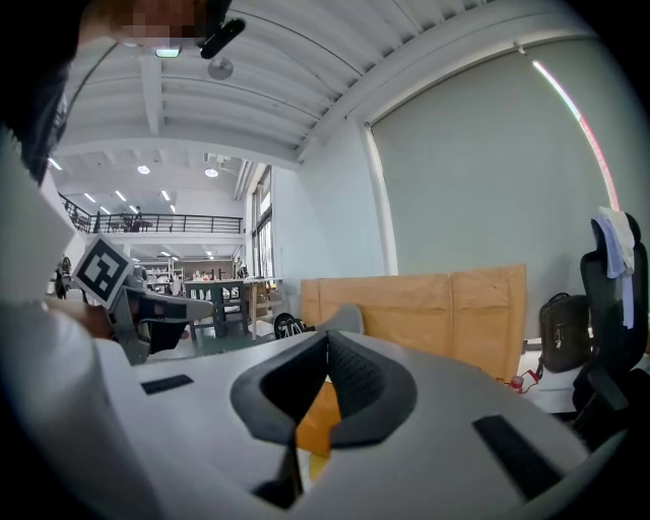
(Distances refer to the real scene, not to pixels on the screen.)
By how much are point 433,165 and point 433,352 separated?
4.220 feet

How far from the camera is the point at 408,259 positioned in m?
1.100

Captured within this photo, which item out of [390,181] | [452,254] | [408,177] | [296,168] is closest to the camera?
[452,254]

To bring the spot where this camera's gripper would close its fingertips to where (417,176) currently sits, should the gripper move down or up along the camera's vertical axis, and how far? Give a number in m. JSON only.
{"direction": "up", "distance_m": 0.682}

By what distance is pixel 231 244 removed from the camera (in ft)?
22.425

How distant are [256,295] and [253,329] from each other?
43.3 centimetres

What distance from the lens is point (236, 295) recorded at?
87.58 inches

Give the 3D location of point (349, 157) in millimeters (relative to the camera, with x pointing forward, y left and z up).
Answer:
(1336, -238, 973)

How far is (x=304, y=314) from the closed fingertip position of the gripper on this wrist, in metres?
1.904

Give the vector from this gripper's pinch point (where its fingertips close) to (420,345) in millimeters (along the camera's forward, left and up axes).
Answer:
(695, -613, -510)

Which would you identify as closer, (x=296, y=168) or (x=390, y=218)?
(x=390, y=218)

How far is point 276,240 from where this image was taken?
114.79 inches

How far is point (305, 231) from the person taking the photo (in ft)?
6.576

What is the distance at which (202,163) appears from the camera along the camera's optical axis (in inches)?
183.41

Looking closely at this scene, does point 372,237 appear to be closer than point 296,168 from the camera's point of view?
Yes

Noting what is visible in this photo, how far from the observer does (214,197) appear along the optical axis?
621.1 centimetres

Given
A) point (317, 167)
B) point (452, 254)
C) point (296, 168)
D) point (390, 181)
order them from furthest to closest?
1. point (296, 168)
2. point (317, 167)
3. point (390, 181)
4. point (452, 254)

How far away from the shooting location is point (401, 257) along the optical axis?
114.6cm

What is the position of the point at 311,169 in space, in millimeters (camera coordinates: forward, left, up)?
(1880, 191, 1182)

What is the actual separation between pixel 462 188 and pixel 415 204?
355 mm

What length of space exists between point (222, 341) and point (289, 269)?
55.15 inches

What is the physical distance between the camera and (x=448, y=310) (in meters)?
0.698

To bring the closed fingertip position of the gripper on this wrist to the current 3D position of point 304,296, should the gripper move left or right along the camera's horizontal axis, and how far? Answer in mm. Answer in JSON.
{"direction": "left", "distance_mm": 260}

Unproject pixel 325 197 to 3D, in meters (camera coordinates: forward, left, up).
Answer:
(1.654, 0.000, 0.673)

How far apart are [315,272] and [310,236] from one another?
46.5 centimetres

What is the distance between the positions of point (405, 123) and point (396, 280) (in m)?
1.356

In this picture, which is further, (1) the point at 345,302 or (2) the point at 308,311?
(2) the point at 308,311
